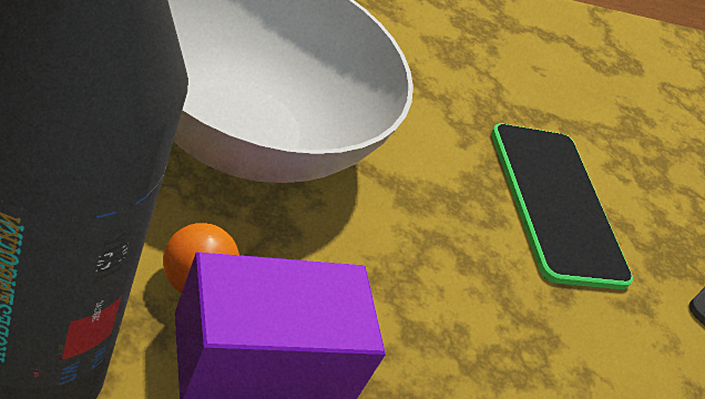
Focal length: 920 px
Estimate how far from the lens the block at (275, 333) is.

43.2 centimetres

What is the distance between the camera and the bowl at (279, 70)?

63.6 centimetres

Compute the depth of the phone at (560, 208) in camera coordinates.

64.5 centimetres

